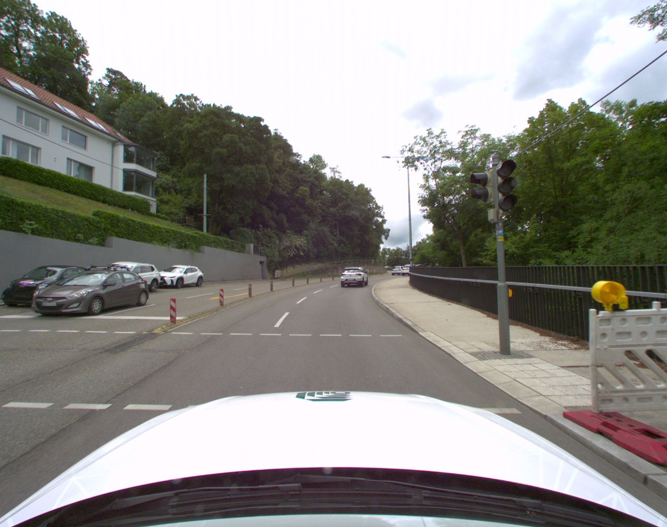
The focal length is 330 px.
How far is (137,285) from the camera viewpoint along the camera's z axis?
12738 millimetres

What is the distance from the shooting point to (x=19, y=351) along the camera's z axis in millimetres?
5837

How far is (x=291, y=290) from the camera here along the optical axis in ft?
76.7

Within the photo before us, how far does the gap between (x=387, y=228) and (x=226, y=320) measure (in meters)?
69.3

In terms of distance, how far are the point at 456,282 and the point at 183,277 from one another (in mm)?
18035

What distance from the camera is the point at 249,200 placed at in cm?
4025

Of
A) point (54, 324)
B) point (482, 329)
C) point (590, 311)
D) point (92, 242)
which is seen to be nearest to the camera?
point (590, 311)

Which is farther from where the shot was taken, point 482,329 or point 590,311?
point 482,329

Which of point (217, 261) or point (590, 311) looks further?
point (217, 261)

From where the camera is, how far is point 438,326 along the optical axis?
8392 mm

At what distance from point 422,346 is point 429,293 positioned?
9.98m

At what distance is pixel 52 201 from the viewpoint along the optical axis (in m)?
22.8

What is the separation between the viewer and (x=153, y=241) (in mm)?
24117

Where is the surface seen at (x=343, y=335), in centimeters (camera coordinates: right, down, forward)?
(21, 164, 771)

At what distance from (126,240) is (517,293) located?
22548mm

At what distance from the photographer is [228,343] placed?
263 inches

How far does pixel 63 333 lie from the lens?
291 inches

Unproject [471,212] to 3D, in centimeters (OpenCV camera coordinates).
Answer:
(817, -302, 2028)

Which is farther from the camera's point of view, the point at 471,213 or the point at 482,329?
the point at 471,213

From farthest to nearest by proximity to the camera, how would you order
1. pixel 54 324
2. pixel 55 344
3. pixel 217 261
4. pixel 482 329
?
pixel 217 261
pixel 54 324
pixel 482 329
pixel 55 344

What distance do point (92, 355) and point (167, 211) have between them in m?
39.8

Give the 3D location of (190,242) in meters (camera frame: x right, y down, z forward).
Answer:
(-12.64, -1.84, 28.76)

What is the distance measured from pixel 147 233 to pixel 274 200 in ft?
93.8
